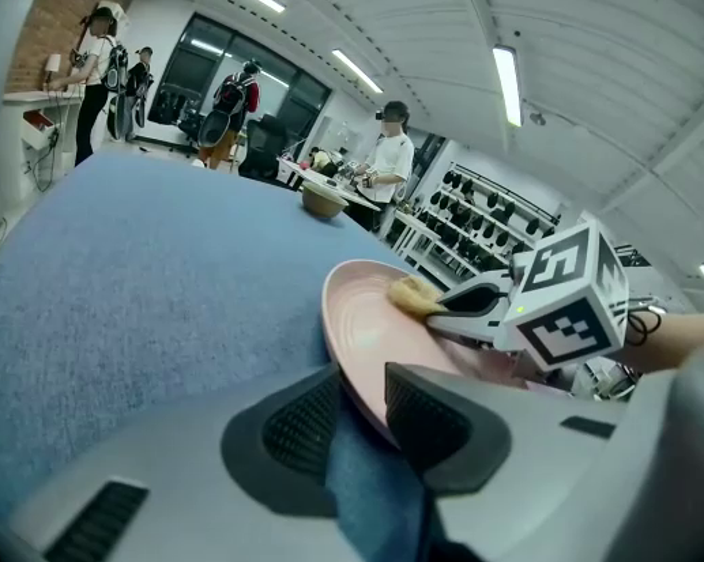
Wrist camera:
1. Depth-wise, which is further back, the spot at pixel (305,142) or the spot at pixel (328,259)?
the spot at pixel (305,142)
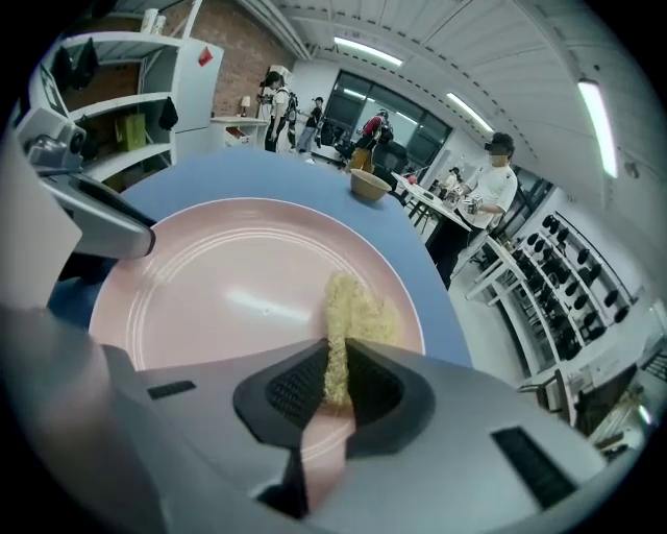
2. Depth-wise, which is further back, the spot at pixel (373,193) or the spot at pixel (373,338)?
the spot at pixel (373,193)
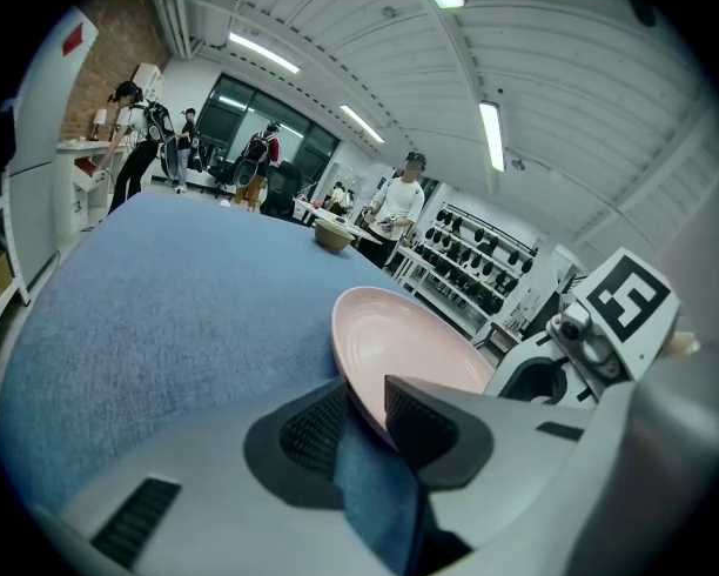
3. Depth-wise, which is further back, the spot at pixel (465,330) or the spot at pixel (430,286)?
the spot at pixel (430,286)
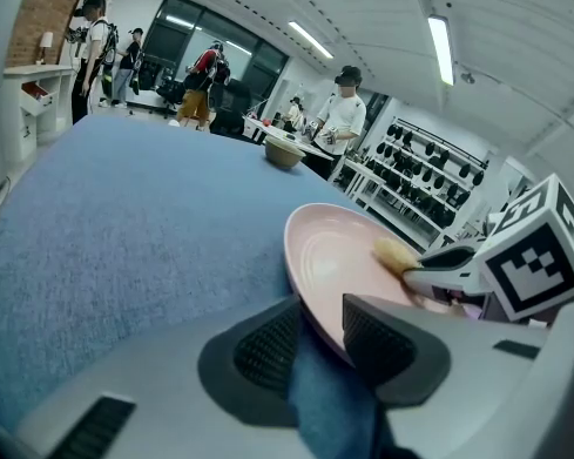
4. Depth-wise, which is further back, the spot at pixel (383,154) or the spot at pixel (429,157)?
the spot at pixel (383,154)
